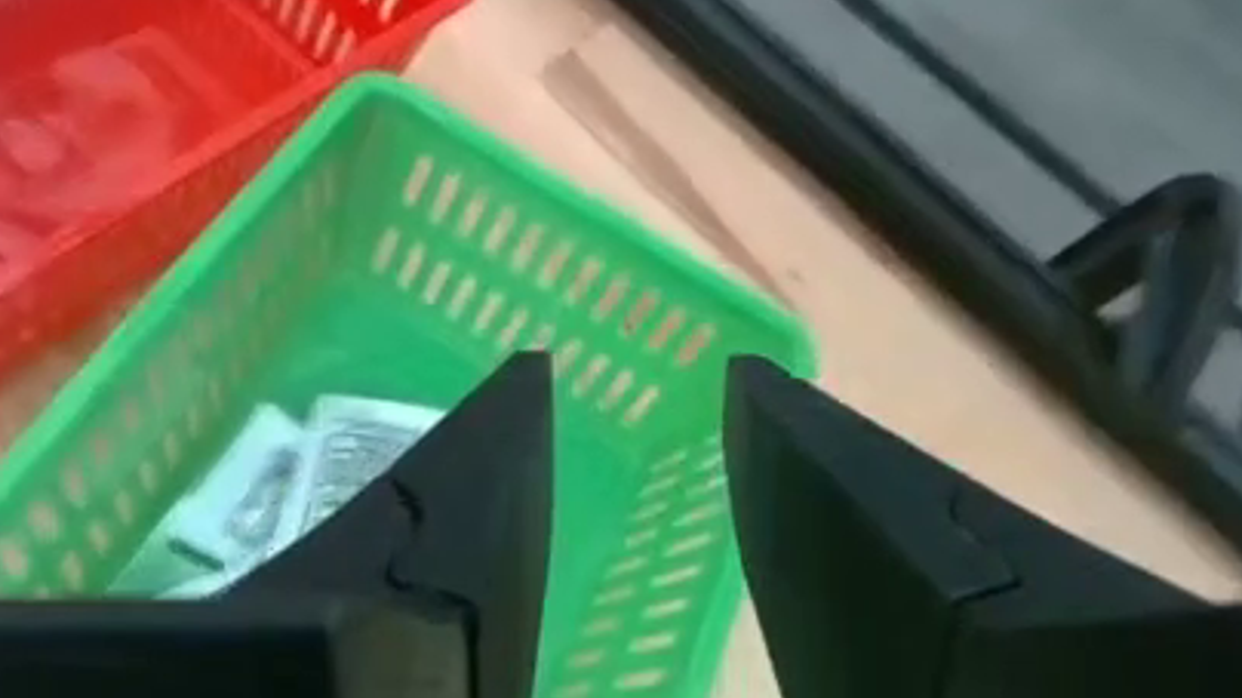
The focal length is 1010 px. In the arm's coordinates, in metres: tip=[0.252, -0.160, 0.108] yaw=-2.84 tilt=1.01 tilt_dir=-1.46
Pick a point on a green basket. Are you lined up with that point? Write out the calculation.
Green basket: at (487, 330)
Where the gripper would land if lowered vertically: (417, 642)
Offset right in the picture ≈ 0.008 m
Offset up in the picture ≈ 0.067 m
Picture right, in the arm's axes = (cos(yaw), sin(yaw)) = (cos(-2.84), sin(-2.84)) = (-0.955, -0.297)
Picture up, in the arm's axes = (-sin(yaw), cos(yaw)) = (0.297, -0.955)
Move = offset right · picture right + offset up · picture up = 0.008 · (-0.955, -0.297) + 0.067 · (0.297, -0.955) = (0.012, -0.066) m
New position = tip + move = (0.252, -0.160) + (0.012, -0.066) = (0.264, -0.226) m
Length of the move = √(0.012² + (-0.066)²) = 0.067 m
Lined up (within 0.02 m)? 0.067 ≥ 0.02, so no
